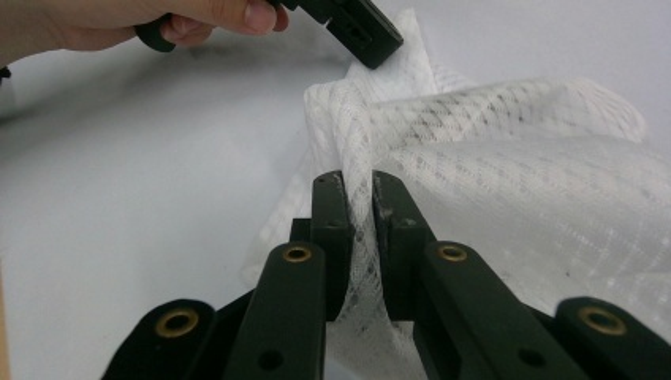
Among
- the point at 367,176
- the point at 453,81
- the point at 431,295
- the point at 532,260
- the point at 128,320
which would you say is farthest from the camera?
the point at 453,81

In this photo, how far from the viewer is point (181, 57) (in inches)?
9.86

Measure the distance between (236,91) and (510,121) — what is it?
0.538 ft

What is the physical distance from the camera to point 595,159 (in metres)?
0.125

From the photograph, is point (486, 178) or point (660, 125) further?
point (660, 125)

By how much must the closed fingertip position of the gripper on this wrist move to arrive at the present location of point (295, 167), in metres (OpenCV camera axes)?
(-0.031, -0.019, 0.079)

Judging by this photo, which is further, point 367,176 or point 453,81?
point 453,81

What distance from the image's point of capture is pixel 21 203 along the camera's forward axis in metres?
0.214

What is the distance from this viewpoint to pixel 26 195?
0.216 meters

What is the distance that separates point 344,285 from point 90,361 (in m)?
0.156

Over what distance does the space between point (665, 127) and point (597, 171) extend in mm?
89

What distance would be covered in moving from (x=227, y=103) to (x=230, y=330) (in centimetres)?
18.5

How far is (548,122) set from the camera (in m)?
0.163

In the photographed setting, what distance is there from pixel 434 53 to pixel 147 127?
0.190 metres

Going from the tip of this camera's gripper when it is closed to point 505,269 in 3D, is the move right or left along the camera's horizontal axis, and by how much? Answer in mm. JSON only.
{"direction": "right", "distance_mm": 53}

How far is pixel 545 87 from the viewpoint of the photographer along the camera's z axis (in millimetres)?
166

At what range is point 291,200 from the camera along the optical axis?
17.9 centimetres

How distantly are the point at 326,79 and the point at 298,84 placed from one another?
19 mm

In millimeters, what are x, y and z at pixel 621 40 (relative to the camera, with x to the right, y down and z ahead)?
(163, -85, 195)

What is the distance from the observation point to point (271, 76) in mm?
227

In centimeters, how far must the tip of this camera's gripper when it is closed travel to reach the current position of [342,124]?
3.0

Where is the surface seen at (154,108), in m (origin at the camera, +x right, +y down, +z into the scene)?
(-0.122, -0.055, 0.231)

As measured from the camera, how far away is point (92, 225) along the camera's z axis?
0.196 m

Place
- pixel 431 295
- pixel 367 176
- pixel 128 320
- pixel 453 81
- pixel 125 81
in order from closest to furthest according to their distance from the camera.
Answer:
pixel 431 295
pixel 367 176
pixel 128 320
pixel 453 81
pixel 125 81

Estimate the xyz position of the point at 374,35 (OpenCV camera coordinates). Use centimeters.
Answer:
(2.2, -8.6, 19.2)

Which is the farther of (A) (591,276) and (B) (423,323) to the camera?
(A) (591,276)

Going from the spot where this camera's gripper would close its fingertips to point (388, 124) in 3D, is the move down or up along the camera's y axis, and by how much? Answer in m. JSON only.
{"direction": "up", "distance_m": 0.036}
